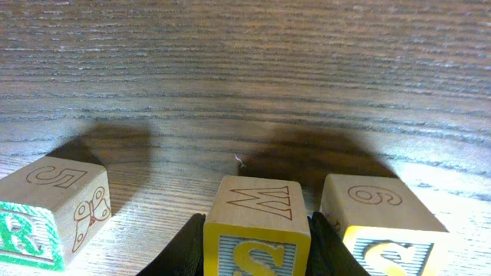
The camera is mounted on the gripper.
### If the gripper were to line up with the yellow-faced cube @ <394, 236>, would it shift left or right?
Right.

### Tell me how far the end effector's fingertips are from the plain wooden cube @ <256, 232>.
About 2.5 centimeters.

